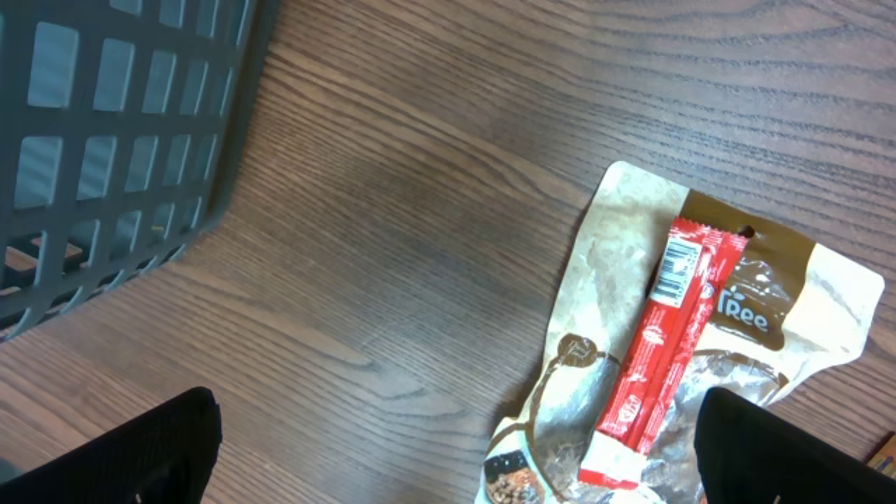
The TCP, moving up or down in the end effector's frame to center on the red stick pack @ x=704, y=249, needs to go 2 centimetres down.
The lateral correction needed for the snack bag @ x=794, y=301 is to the right.
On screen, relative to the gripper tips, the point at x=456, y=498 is lower.
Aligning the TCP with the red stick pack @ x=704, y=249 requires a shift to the right.
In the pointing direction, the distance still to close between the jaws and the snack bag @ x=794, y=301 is 12 centimetres.
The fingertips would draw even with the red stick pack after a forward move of 12 centimetres.
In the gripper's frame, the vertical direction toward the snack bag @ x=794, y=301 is down.
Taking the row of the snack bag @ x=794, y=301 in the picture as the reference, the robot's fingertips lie below it.
